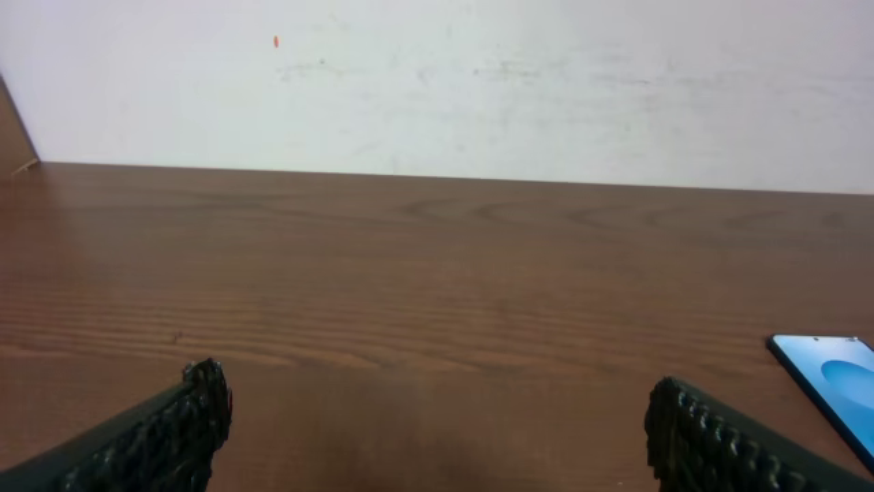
how far do I still have to push forward to be even with the phone
Round it. Answer in a sentence. -> Looking down the gripper's axis, the fingertips are behind the phone by 0.19 metres.
Where does the phone sit, left or right, with respect to the gripper? Answer in a sentence. -> Measured against the claw, the phone lies right.
